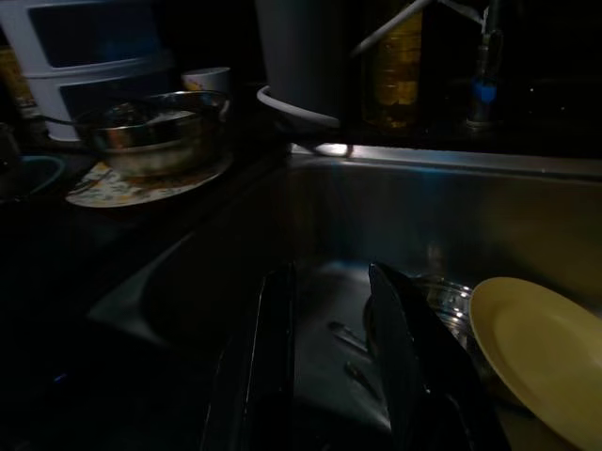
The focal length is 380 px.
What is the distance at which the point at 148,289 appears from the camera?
12.96 inches

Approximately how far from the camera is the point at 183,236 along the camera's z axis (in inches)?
15.08

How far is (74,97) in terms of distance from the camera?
1.837 ft

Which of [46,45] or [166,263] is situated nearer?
[166,263]

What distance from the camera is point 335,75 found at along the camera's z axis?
51.2 cm

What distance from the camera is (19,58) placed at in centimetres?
54.6

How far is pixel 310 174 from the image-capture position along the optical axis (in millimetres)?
533

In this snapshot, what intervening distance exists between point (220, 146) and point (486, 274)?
0.385 metres

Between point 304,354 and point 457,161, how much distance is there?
309mm

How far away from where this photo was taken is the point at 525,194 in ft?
1.450

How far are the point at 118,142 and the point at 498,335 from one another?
0.448 meters

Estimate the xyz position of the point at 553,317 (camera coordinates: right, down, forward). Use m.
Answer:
(0.299, 0.117, 0.444)

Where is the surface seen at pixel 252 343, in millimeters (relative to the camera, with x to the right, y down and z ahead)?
(-9, 24, 74)

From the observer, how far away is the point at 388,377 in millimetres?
86

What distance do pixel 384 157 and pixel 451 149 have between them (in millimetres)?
83

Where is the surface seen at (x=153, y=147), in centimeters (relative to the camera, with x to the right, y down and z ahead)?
(-14.8, -7.2, 38.4)

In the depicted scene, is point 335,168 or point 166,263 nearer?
point 166,263

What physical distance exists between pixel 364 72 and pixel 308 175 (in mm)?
167

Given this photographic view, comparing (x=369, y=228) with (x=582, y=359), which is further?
(x=369, y=228)

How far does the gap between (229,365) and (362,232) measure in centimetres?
49.3

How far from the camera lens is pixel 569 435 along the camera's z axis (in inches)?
13.16
